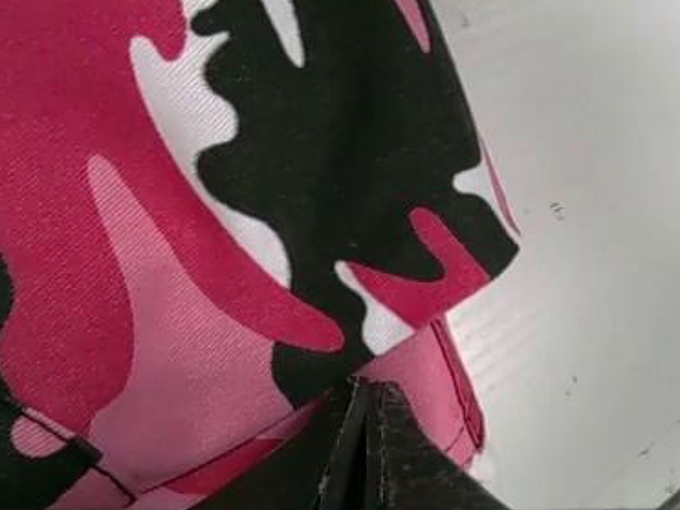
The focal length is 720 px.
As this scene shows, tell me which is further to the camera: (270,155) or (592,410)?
(592,410)

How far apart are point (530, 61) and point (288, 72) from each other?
0.088 metres

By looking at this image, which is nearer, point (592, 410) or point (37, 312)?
point (37, 312)

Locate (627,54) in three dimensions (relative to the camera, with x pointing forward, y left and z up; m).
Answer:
(0.209, -0.084, 0.059)

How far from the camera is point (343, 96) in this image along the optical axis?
13.6 centimetres

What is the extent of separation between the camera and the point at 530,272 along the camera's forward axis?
0.191 meters

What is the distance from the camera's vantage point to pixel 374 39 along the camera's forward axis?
138 mm

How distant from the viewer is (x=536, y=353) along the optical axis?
0.624ft

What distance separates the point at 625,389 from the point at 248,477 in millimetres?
148

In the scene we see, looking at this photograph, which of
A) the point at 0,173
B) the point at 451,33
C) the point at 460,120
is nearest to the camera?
the point at 0,173

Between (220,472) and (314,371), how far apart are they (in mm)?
25

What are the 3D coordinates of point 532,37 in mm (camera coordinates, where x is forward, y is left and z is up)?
(194, -52, 58)

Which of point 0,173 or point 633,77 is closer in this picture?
point 0,173

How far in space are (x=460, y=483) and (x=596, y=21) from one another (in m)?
0.162

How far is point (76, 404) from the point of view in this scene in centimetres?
11.6

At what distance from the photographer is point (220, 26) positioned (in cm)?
12.7

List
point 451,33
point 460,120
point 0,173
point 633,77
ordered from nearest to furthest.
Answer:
1. point 0,173
2. point 460,120
3. point 451,33
4. point 633,77

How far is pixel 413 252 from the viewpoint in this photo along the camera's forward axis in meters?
0.141

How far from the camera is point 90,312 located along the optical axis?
0.118 m

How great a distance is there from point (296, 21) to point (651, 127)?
0.128m

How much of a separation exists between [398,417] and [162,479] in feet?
0.146

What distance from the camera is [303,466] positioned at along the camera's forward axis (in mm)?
94

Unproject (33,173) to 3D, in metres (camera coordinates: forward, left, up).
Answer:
(0.115, 0.047, 0.012)
